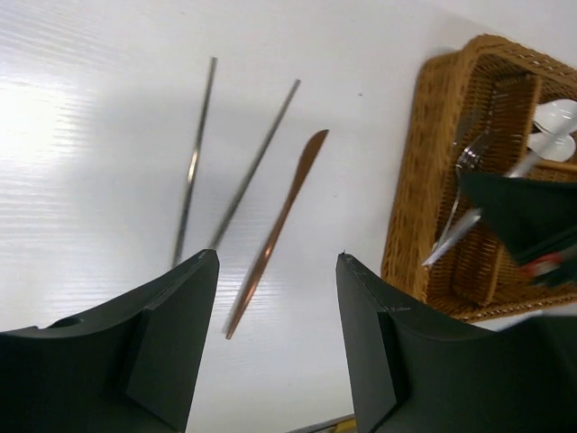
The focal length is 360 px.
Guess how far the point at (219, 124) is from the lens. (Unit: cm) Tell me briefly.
Measured from the camera, the point at (219, 124) is 28 centimeters away.
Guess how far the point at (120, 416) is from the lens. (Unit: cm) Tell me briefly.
Measured from the camera, the point at (120, 416) is 7 centimeters away.
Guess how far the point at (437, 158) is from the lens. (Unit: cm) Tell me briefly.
Measured from the camera, the point at (437, 158) is 32 centimeters away.
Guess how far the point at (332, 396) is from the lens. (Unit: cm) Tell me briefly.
Measured from the camera, the point at (332, 396) is 41 centimeters away.
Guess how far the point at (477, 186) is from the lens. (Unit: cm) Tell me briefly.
Measured from the camera, the point at (477, 186) is 27 centimeters away.
